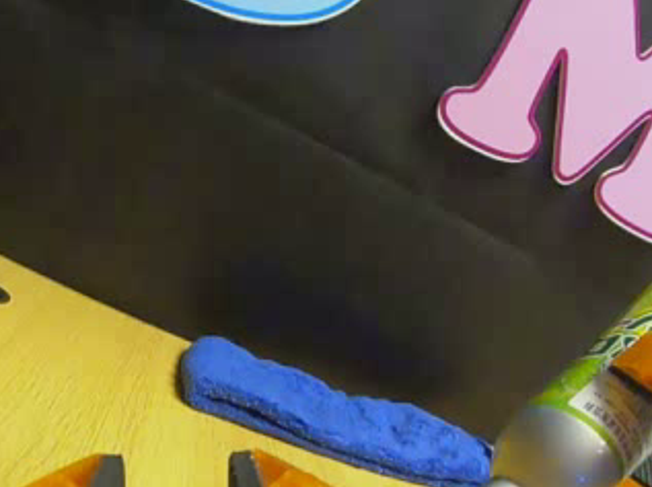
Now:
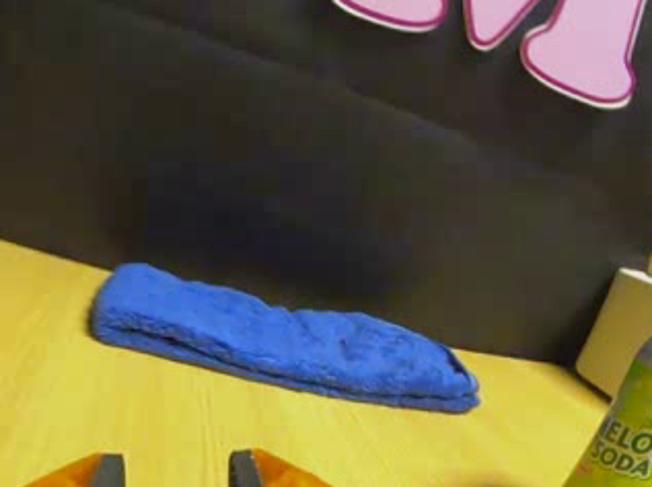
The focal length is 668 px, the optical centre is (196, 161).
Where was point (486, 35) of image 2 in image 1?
[568, 172]
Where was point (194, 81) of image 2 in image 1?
[303, 180]
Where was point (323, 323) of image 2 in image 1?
[377, 410]
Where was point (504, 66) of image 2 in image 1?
[579, 201]
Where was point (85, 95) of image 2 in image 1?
[200, 179]
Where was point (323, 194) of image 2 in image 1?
[397, 296]
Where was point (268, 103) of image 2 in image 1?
[365, 209]
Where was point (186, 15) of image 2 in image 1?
[307, 119]
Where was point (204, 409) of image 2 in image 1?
hidden
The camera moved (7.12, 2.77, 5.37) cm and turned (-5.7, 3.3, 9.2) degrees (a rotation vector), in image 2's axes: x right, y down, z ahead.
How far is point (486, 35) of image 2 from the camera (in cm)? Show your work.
Same point in image 1: (568, 172)
Lens distortion: too large to triangulate
Estimated depth ≈ 64.7 cm
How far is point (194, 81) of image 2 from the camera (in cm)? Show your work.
Same point in image 1: (303, 180)
Lens distortion: too large to triangulate
Estimated depth ≈ 65.2 cm
